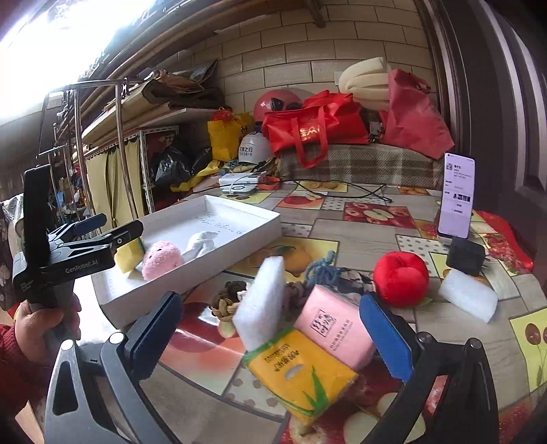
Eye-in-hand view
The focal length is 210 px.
The picture puts the tray @ (218, 252) at a depth of 26.6 centimetres.
The picture puts the point at (193, 131) at a depth of 121.0 centimetres.
The depth at the point at (247, 112) is 105.3 centimetres.
The point at (344, 241) lies at a distance from the tray @ (218, 252) of about 20.0 centimetres.
The point at (265, 285) sits 18.0 centimetres from the camera.
The actual distance between the point at (265, 285) and the point at (160, 318) is close to 10.8 centimetres.
By my estimate, the point at (160, 318) is 8.2 centimetres from the camera.
Relative to the camera, the point at (338, 184) sits at a depth of 62.6 centimetres.
